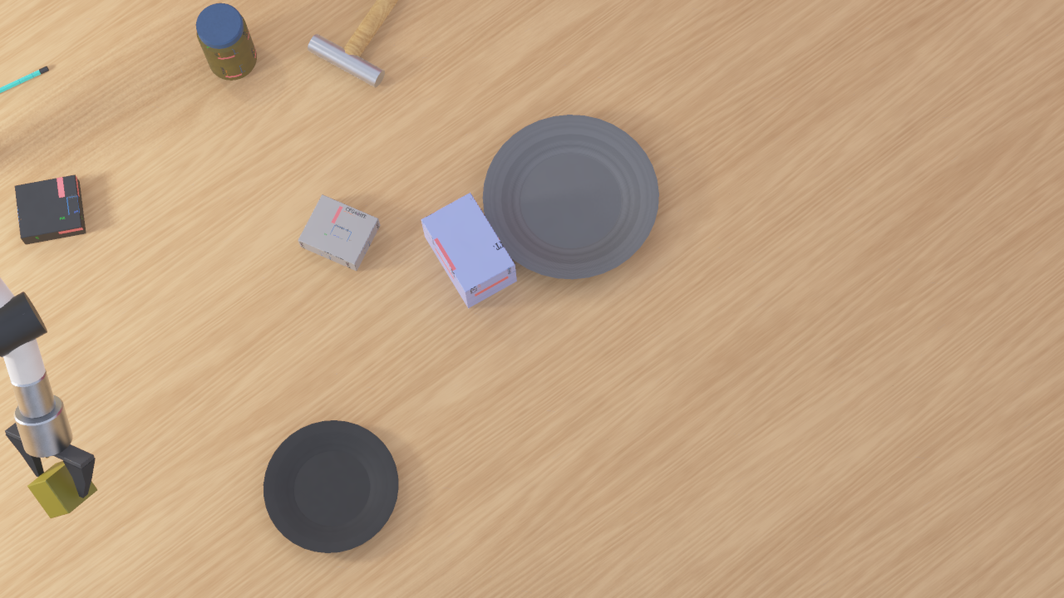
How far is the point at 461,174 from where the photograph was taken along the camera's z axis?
9.082 ft

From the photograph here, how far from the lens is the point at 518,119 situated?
2791 millimetres

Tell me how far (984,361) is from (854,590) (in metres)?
0.35

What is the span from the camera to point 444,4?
9.347ft

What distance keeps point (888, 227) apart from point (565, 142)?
449mm

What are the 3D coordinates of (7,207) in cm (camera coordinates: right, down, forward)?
(-71.5, -12.5, 277.2)

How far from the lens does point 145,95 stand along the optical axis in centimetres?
281.8

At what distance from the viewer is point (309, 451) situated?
2645 millimetres

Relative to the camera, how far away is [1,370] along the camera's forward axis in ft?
8.86

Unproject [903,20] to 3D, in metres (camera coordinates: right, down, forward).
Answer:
(0.516, -0.387, 2.821)

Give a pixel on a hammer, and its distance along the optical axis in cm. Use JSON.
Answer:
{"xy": [356, 46], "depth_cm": 280.5}

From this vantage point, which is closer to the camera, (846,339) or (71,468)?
(71,468)

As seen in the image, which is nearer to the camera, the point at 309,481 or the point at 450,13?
the point at 309,481

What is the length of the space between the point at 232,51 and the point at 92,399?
0.50 meters

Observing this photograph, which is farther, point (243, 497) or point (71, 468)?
point (243, 497)

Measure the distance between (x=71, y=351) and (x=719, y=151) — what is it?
0.91 meters

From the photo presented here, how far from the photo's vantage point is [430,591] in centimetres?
259.0

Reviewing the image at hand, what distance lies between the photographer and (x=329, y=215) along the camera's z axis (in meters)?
2.72
